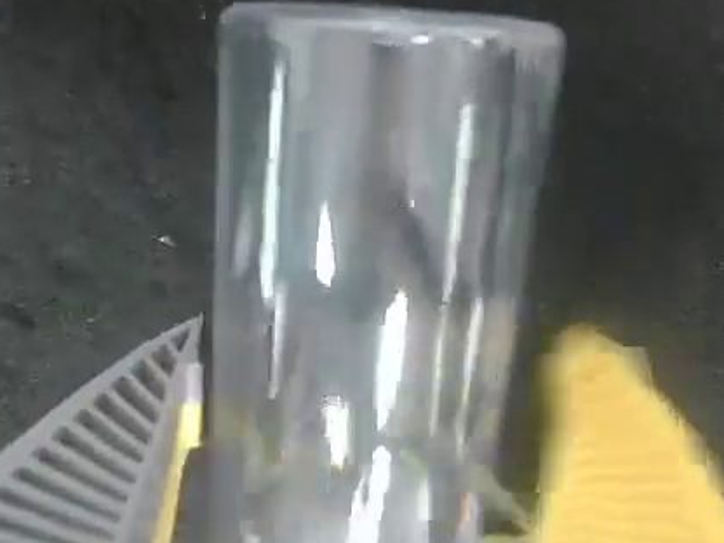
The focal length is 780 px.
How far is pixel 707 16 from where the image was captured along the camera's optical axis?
0.487ft

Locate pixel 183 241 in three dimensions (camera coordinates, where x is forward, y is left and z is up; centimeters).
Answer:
(16.4, 3.8, 0.6)

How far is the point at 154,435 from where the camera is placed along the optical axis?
10.3 cm

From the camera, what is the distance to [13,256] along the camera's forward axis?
165 mm

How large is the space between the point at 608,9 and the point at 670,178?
0.035m

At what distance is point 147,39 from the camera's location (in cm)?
15.0

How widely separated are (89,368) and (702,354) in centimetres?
13.3

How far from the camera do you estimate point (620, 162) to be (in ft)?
0.517

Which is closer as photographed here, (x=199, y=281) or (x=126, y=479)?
(x=126, y=479)

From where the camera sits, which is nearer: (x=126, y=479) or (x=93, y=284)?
(x=126, y=479)

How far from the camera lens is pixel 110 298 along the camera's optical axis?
6.63 inches

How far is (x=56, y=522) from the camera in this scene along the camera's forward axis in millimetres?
88

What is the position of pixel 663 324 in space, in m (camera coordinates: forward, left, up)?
(0.169, -0.063, -0.011)

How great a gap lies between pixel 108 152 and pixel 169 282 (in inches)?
1.20

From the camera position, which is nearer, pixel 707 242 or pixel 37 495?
pixel 37 495

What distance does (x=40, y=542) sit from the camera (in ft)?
0.279

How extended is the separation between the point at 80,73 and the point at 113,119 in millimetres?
11

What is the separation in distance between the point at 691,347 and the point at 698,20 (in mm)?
67

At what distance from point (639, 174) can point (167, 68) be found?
0.095m

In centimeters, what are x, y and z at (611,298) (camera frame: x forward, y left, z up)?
(16.8, -5.2, -0.6)

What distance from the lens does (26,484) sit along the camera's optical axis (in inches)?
3.58
